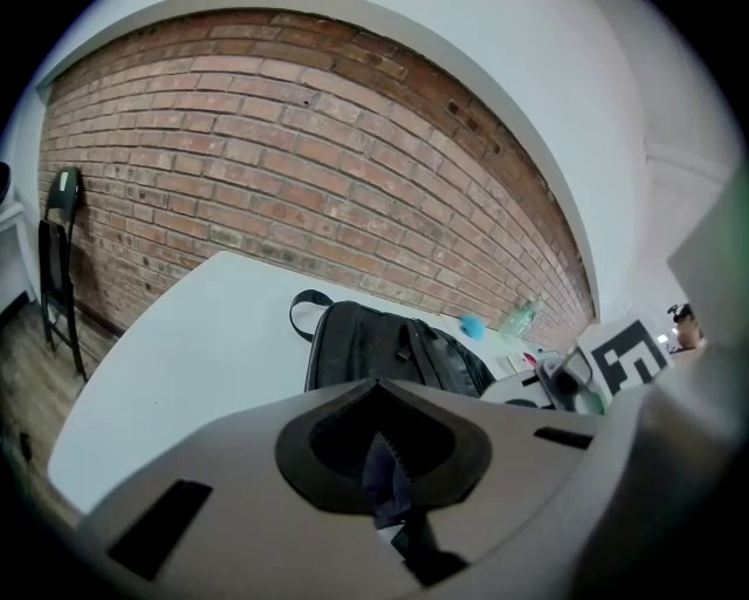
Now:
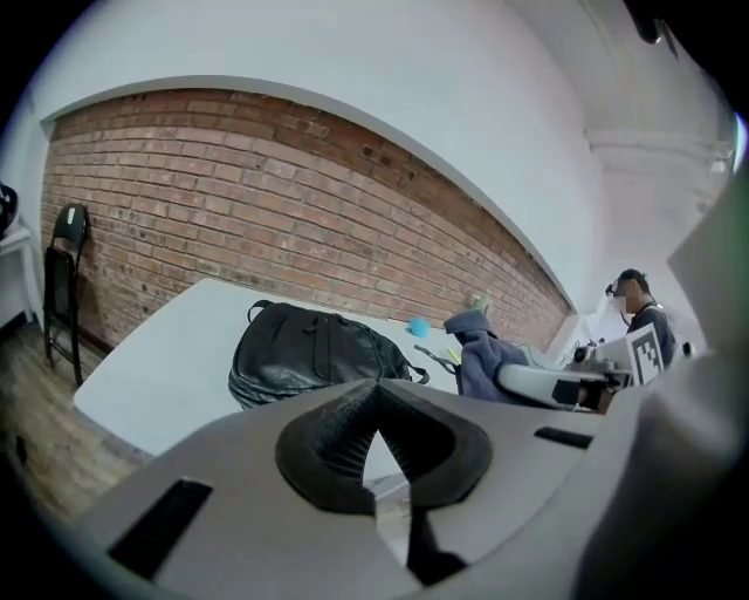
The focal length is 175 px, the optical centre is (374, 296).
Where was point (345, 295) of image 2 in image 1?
[400, 284]
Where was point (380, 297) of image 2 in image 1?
[438, 288]
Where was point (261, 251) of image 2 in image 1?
[301, 218]
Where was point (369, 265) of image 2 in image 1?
[434, 250]
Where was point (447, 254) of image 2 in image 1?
[514, 248]
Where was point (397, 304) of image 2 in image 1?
[453, 298]
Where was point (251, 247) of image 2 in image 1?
[286, 212]
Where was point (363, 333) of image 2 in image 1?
[452, 348]
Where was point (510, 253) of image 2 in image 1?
[565, 255]
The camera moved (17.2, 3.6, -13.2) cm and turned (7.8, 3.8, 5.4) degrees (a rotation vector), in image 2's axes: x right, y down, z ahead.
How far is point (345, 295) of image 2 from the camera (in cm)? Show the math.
In image 1: (400, 284)
Lens distortion: small
With the camera's turn undone = (400, 284) rotated by (-7.8, -3.8, -5.4) degrees = (388, 306)
Shift in x = 388 - 345 = 43 px
Pixels from centre = 388 - 374 = 14 px
Depth = (focal length · move right - pixels from centre · move ahead) / shift = (175 · 17.2 - 14 · (-13.2)) / 43 = (3010 - (-184.8)) / 43 = 3194.8 / 43 = 74.3 cm
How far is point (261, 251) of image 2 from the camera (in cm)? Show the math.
In image 1: (301, 218)
Lens distortion: too large to triangulate
Estimated depth ≈ 57.5 cm
